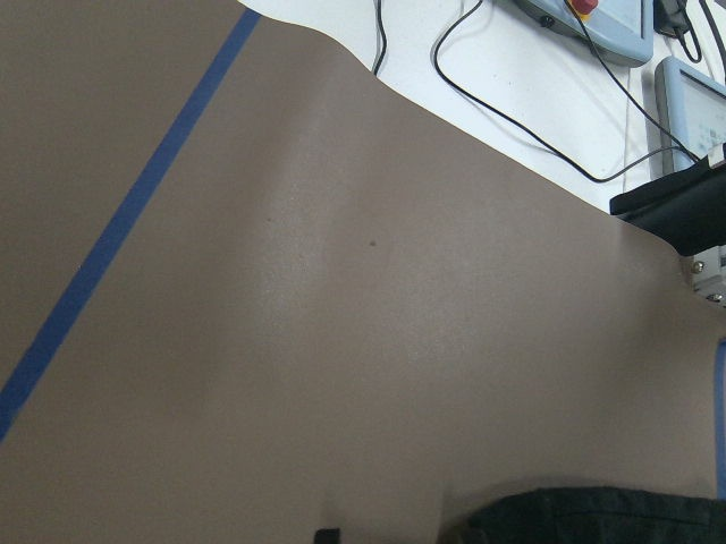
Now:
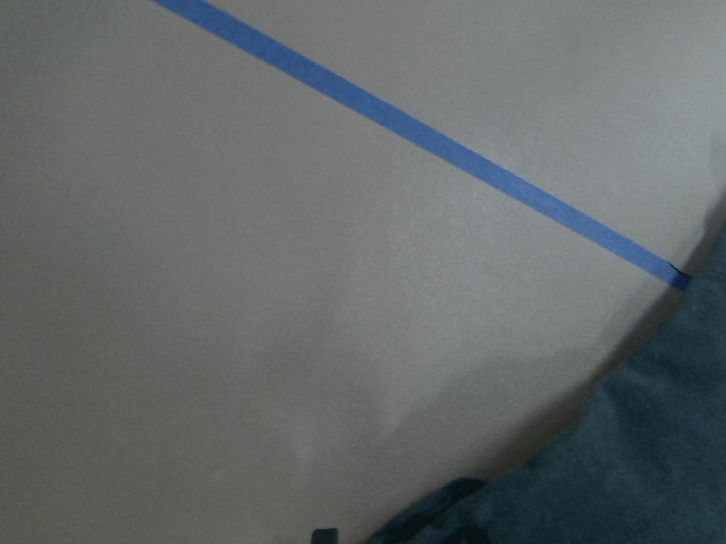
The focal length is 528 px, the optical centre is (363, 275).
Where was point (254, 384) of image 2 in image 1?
out of view
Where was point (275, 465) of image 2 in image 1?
out of view
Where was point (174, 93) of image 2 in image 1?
out of view
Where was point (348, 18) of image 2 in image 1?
out of view
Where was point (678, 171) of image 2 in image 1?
out of view
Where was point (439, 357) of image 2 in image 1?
out of view
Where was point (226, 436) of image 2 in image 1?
out of view
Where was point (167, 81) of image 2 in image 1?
out of view
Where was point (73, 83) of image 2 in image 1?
out of view
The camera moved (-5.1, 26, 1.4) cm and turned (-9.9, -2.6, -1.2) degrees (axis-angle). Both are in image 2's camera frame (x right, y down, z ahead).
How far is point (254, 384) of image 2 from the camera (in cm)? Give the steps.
In image 1: out of view, so can't triangulate
Depth ≈ 16.5 cm
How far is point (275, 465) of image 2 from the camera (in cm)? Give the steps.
In image 1: out of view, so can't triangulate
Depth ≈ 16.3 cm
